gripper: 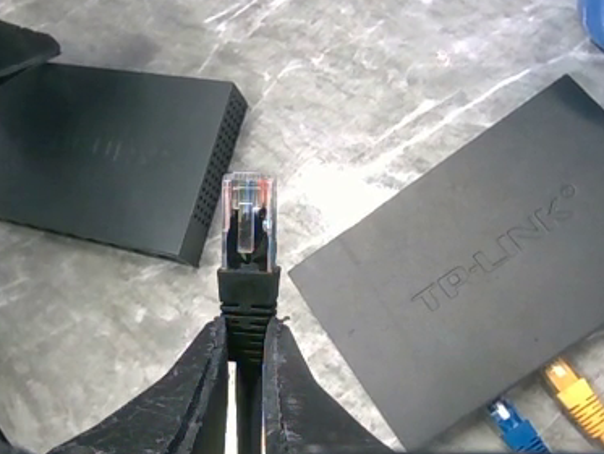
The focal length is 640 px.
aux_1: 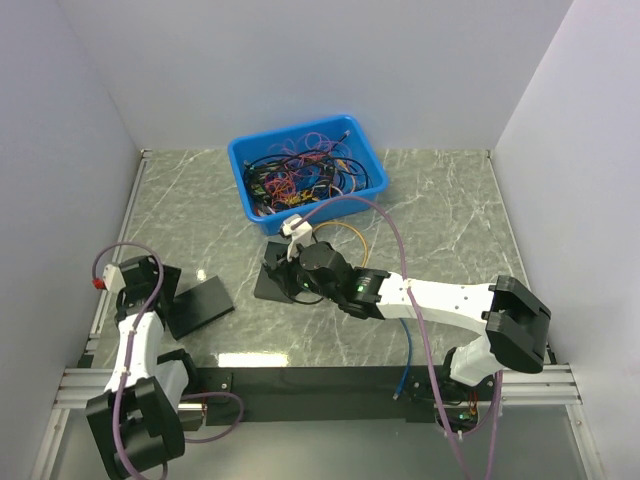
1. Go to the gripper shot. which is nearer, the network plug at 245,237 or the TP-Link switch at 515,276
The network plug.
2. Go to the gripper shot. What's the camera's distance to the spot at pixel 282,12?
38.2 centimeters.
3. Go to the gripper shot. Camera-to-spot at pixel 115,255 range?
35.9 centimeters.
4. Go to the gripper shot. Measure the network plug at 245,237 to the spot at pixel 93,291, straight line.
24.4 centimeters.
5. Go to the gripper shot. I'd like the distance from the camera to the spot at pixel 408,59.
35.1 centimeters.
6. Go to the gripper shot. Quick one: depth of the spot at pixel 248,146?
35.9 centimeters.
